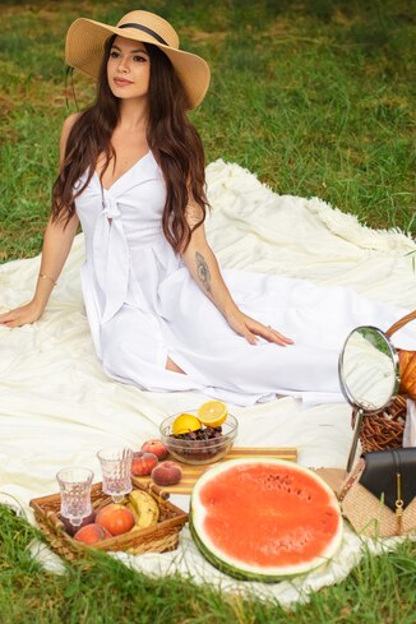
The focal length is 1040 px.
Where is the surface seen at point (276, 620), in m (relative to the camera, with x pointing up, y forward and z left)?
(-0.84, 2.87, -0.19)

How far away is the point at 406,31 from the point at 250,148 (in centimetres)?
301

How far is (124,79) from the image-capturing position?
436 centimetres

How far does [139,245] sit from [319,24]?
5.84m

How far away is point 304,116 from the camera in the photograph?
7.29 meters

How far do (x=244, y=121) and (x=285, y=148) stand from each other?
1.68ft

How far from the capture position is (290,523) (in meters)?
3.19

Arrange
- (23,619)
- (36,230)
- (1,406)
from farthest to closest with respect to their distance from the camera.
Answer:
(36,230)
(1,406)
(23,619)

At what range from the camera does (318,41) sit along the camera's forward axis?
9.12m

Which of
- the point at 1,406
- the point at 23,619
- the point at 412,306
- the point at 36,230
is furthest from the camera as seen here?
the point at 36,230

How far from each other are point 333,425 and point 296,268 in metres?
1.67

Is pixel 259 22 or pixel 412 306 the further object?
pixel 259 22

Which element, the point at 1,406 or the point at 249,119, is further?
the point at 249,119

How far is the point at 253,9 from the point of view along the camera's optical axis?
1048cm

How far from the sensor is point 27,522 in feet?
11.2

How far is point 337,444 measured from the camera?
3.85 metres

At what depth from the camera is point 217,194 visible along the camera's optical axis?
633 centimetres

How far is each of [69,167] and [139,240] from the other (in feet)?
1.44

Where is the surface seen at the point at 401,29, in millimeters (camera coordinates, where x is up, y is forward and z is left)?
(2493, 9147, -1710)

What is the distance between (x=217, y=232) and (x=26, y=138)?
194cm

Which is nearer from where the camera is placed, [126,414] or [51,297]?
[126,414]

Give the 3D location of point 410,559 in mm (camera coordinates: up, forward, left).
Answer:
(-744, 3157, -609)

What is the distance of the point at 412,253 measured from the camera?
5.52 meters
